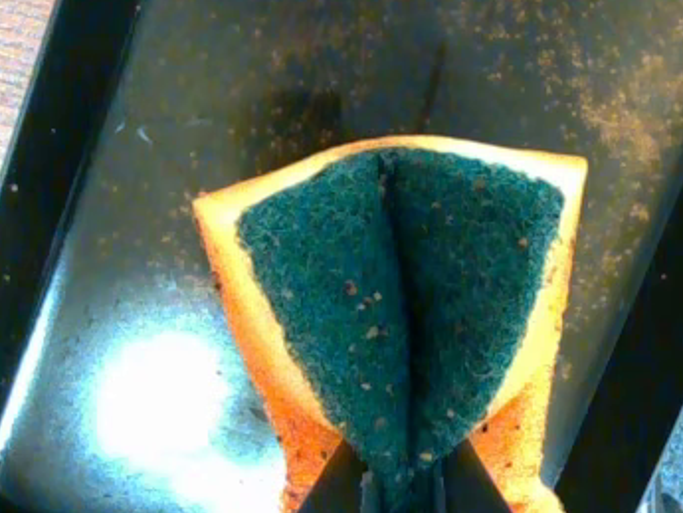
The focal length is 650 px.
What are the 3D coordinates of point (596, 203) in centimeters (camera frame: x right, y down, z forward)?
(8.2, -1.7, 19.9)

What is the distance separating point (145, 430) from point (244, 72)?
0.11 metres

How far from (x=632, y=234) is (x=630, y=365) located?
0.138 ft

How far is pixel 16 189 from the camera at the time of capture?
15.5 centimetres

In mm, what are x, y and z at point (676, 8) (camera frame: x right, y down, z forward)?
(105, -78, 190)

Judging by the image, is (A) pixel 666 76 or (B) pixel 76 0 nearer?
(B) pixel 76 0

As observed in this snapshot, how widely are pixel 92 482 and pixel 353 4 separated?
0.529 ft

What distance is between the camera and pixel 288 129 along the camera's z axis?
0.617 ft

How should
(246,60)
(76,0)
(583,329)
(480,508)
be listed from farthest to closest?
(583,329) > (246,60) > (76,0) > (480,508)

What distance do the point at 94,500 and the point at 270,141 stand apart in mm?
121

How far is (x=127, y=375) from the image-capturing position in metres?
0.20

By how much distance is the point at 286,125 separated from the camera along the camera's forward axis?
0.616 feet

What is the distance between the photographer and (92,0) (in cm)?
15.5

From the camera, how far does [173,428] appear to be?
202mm

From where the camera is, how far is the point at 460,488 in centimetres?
7.2

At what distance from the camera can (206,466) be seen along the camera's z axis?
0.675 feet

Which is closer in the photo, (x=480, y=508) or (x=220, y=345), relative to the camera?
(x=480, y=508)

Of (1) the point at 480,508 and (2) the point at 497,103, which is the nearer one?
(1) the point at 480,508

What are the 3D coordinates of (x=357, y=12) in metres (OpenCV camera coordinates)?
(0.005, -0.070, 0.183)

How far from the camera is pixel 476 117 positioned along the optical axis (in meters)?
0.19

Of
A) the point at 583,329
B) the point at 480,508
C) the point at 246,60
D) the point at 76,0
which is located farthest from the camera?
the point at 583,329

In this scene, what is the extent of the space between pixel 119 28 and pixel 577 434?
7.39 inches

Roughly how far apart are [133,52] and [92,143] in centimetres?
2.7
